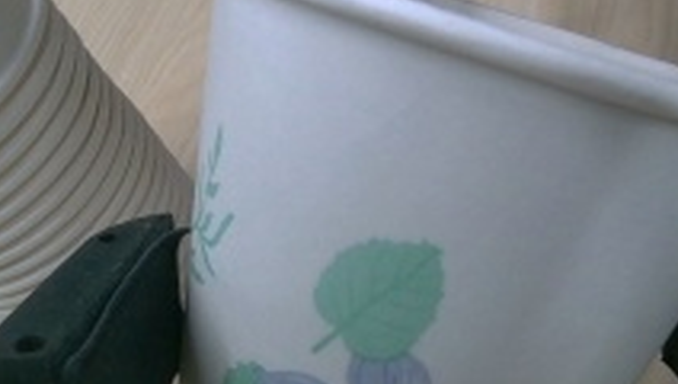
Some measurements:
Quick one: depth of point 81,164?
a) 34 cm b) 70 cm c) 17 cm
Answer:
c) 17 cm
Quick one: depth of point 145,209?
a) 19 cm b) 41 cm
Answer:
a) 19 cm
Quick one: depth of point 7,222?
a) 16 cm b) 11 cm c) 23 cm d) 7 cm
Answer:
a) 16 cm
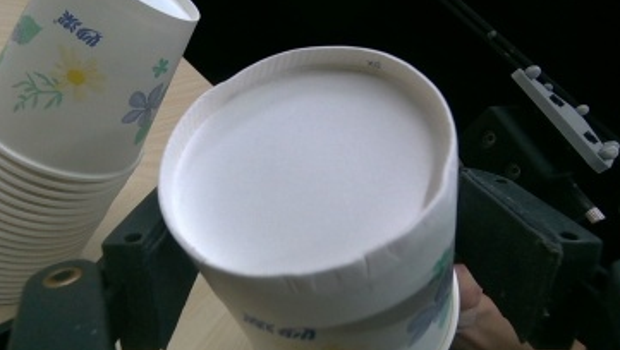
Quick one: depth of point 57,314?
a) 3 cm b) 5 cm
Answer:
b) 5 cm
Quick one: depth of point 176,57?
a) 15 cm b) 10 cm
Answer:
a) 15 cm
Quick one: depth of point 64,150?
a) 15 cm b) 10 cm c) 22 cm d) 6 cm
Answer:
a) 15 cm
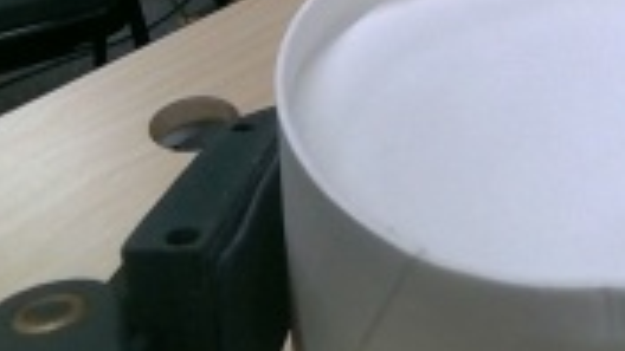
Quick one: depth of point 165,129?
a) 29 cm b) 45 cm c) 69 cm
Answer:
b) 45 cm
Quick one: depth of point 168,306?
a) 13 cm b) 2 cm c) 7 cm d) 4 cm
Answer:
c) 7 cm
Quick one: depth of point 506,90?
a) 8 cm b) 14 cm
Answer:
a) 8 cm
